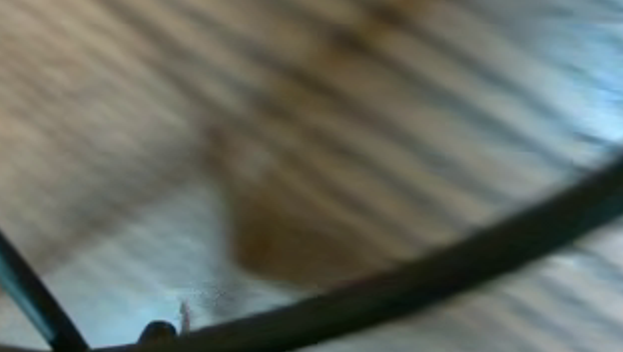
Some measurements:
How far from the camera would you say the surface at (190, 81) is (inches)? Reply in plain English. Somewhere near 4.3 inches.
I want to know how far the surface at (160, 99) is from the camera. Give it in inches. Reply in plain English. 4.4 inches from the camera.
What's the range from the camera to the surface at (342, 295) (inches)? Reply in plain English. 4.5 inches from the camera.
depth of the surface at (588, 101)
Give it in inches. Reply in plain English. Roughly 4.1 inches from the viewpoint.
Please report the distance between the lens and the surface at (196, 61). Give it in inches. Reply in plain English. Maybe 4.3 inches.
